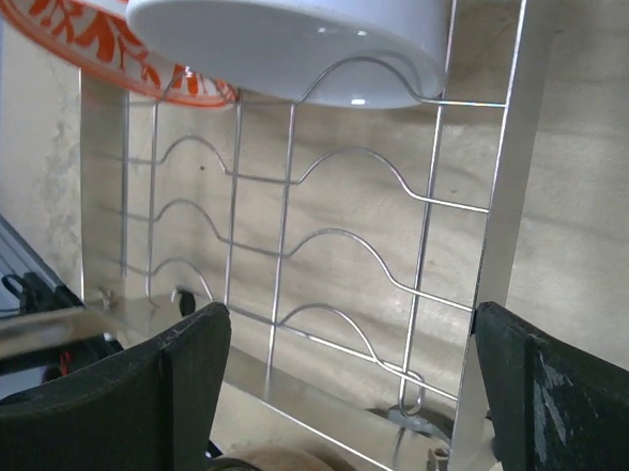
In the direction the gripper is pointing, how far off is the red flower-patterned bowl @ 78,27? about 17.4 centimeters
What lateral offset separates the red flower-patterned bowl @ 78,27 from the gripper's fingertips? 14.9 centimeters left
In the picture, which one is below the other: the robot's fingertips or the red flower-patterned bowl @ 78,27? the robot's fingertips
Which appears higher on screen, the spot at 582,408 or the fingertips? the fingertips
